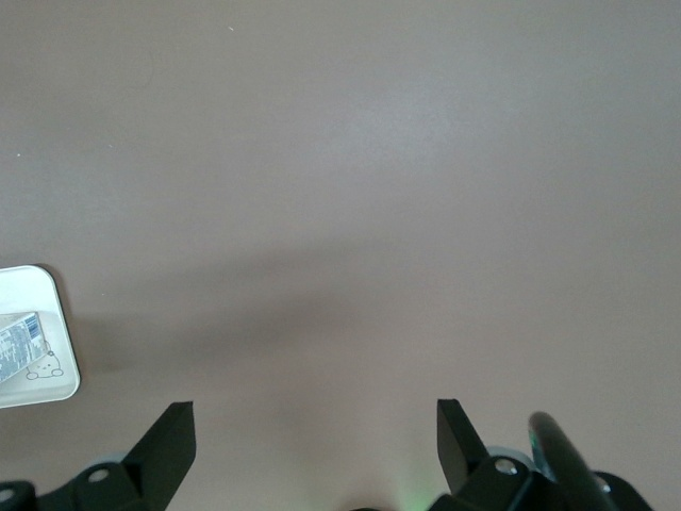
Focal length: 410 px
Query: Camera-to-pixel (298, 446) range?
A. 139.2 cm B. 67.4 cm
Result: B
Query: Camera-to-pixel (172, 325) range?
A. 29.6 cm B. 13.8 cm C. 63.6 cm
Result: C
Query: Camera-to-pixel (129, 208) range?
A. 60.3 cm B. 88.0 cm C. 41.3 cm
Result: A
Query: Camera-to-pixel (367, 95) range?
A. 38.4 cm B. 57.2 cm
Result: B
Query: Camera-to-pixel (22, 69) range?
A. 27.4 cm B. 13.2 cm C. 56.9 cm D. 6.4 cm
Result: C
